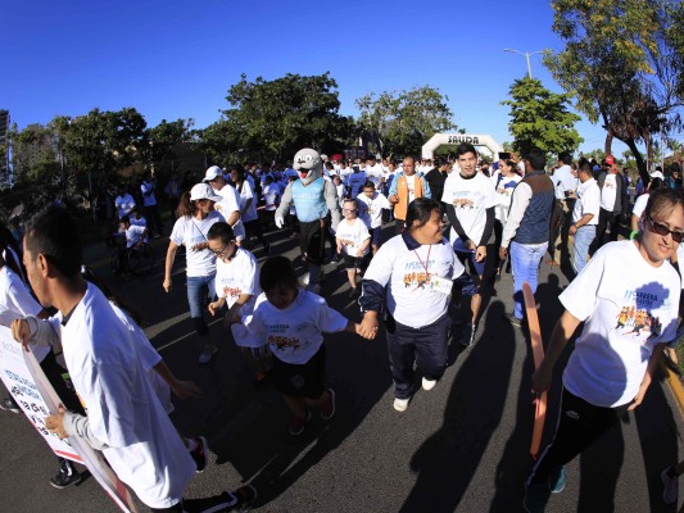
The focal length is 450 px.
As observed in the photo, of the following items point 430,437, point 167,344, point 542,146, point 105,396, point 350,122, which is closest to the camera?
point 105,396

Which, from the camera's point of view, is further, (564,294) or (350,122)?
(350,122)

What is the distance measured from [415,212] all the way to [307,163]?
334 cm

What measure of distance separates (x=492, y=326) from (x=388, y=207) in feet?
10.6

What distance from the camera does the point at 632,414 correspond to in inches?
152

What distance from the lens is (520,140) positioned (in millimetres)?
32749

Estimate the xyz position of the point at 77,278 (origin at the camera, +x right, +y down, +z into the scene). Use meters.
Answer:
(-1.14, 0.10, 1.97)

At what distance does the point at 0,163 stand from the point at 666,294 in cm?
2046

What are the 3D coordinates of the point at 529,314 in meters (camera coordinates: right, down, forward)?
(1.38, 0.43, 3.29)

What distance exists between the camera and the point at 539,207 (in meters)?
5.11

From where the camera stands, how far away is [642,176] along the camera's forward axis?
51.3 feet

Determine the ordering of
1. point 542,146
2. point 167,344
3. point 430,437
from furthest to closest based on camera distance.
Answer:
point 542,146 > point 167,344 > point 430,437

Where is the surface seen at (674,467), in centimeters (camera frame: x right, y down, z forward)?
(217, 138, 290)

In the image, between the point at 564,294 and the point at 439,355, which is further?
the point at 439,355

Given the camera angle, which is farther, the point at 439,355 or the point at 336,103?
the point at 336,103

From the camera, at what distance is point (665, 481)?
9.66 ft

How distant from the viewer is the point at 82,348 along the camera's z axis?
71.8 inches

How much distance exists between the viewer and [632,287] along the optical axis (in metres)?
2.33

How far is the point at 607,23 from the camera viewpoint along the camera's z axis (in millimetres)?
14298

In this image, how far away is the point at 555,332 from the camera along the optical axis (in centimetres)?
249

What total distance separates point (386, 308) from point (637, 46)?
14.6 m

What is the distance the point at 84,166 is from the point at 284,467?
22.8 metres

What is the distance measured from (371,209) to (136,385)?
6.51m
